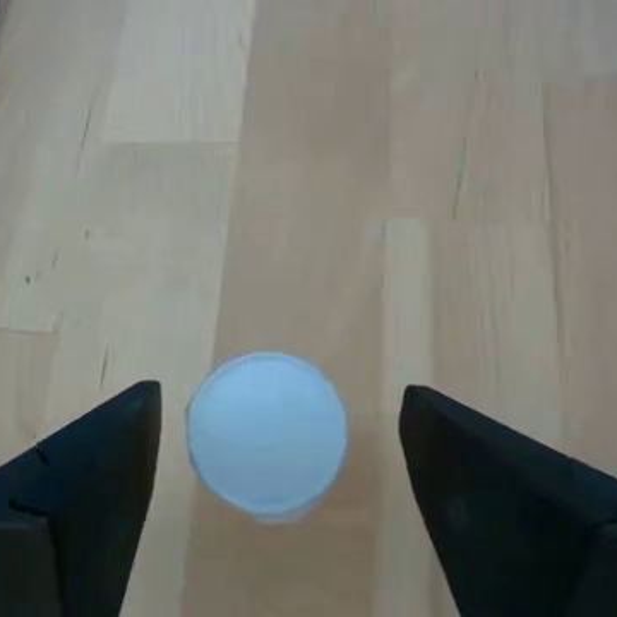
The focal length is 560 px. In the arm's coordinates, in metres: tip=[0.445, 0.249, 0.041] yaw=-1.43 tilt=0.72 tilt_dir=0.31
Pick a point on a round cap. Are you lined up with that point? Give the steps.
Round cap: pixel (266, 434)
Where the gripper would land if it went straight down: (284, 410)
Gap right in the picture ≈ -0.001 m
Gap up in the picture ≈ -0.009 m
Picture right, in the arm's axes = (cos(yaw), sin(yaw)) = (cos(-1.43), sin(-1.43)) = (0.140, -0.990)
Picture up, in the arm's axes = (-sin(yaw), cos(yaw)) = (0.990, 0.140)
Move = gap right × picture right + gap up × picture up = -0.001 × (0.140, -0.990) + (-0.009) × (0.990, 0.140) = (-0.009, 0.000) m
New position = tip + move = (0.445, 0.249) + (-0.009, 0.000) = (0.436, 0.249) m
Length of the move = √((-0.009)² + 0.000²) = 0.009 m
Lined up (within 0.02 m)? 0.009 < 0.02, so yes
